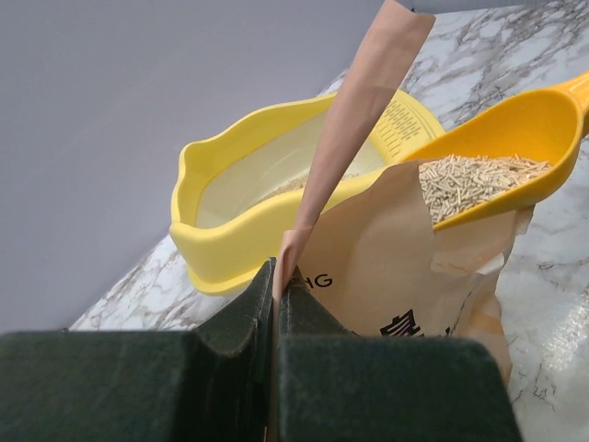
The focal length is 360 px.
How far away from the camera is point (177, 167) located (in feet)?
2.314

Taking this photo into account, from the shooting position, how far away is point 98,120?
0.603 metres

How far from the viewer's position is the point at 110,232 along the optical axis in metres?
0.681

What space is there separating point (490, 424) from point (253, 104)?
77.3 cm

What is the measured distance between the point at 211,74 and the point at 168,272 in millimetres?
377

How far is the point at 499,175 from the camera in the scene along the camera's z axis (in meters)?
0.192

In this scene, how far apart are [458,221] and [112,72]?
61.8 cm

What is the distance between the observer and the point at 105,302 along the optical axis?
686 mm

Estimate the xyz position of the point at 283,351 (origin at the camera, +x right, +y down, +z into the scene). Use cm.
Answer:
(-0.1, 1.2, 3.3)

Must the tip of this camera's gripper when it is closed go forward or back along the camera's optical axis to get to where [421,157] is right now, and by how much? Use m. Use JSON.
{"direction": "forward", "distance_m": 0.069}

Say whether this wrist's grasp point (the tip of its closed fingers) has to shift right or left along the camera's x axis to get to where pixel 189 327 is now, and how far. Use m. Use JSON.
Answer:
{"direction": "left", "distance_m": 0.153}

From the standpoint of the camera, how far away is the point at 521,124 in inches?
7.77

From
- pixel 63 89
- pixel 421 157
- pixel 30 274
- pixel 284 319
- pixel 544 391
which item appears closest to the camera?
pixel 284 319

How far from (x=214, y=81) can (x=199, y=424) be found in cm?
72.6

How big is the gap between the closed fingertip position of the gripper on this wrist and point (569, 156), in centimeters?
14.8

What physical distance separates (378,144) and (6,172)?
571 mm

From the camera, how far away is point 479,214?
17.6cm

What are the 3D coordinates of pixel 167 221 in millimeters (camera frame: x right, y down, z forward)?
(-265, -8, 734)

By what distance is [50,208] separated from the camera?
2.006 ft

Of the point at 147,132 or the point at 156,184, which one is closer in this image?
the point at 147,132

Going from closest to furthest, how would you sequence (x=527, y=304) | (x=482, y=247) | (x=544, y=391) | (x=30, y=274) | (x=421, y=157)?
(x=482, y=247) < (x=421, y=157) < (x=544, y=391) < (x=527, y=304) < (x=30, y=274)

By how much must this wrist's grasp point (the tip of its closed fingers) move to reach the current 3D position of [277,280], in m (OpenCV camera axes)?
(0.000, -0.002, -0.040)

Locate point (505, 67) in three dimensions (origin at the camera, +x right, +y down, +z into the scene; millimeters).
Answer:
(328, -248, 561)

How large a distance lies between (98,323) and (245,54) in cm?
57.6

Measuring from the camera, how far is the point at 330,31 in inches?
30.88

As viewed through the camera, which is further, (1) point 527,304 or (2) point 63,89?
(2) point 63,89

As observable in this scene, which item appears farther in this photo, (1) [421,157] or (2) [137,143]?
(2) [137,143]
